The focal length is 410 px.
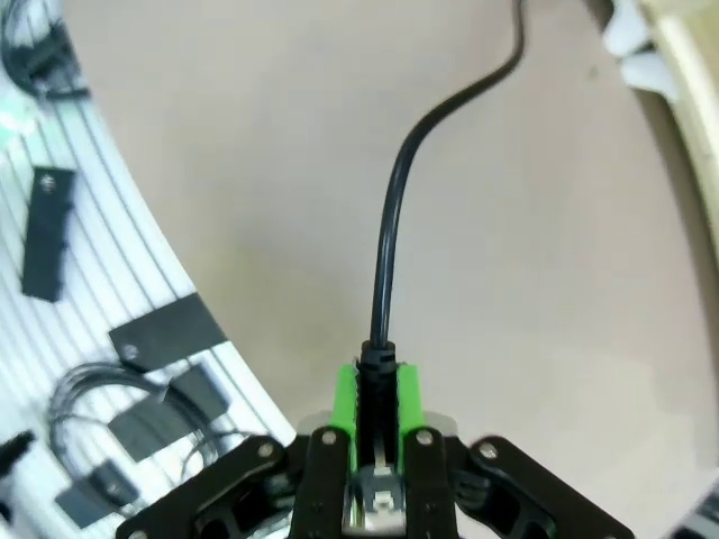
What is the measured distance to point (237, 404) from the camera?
413mm

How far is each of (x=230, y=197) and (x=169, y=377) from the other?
9.70 inches

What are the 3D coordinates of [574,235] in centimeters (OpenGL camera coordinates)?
(16.8, 3.4, -28.9)

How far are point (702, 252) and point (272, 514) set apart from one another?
444 mm

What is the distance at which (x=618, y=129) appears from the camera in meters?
0.283

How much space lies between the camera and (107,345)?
38.8 centimetres

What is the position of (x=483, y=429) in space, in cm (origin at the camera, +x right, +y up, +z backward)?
(9.8, -12.0, -30.0)

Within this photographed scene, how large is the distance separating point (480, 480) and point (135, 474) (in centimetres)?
48.2

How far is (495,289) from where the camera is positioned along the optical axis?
0.937ft

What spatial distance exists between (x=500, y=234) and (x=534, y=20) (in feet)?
0.597

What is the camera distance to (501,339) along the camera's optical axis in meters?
0.291

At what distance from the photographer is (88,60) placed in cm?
22.4

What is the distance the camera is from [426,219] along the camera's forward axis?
27.2 cm

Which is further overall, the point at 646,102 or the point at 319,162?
the point at 646,102

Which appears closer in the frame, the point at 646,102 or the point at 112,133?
the point at 112,133

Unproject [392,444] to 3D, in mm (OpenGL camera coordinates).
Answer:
(11, -55, -128)

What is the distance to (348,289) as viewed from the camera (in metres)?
0.271

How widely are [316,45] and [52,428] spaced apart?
0.493 meters

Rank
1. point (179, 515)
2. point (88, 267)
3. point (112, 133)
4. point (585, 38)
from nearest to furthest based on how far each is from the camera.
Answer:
point (179, 515) < point (112, 133) < point (585, 38) < point (88, 267)

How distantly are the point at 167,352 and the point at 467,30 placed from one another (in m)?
0.408

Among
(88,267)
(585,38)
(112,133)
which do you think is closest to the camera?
(112,133)

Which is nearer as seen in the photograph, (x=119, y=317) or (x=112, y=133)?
(x=112, y=133)

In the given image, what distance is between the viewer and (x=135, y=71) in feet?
0.759
